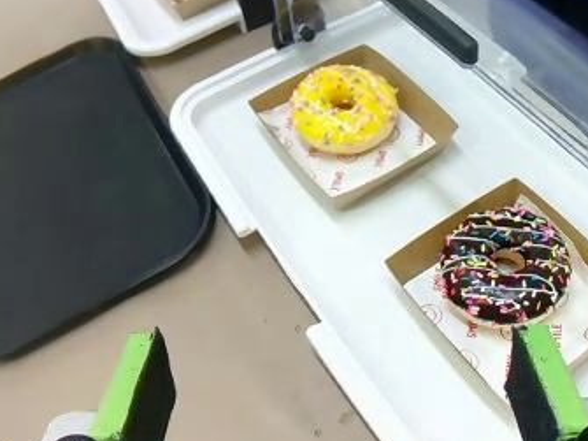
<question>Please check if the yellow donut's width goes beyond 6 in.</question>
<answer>nope</answer>
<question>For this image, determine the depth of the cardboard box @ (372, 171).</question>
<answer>21.0 in</answer>
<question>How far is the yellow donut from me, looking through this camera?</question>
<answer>21.9 in</answer>
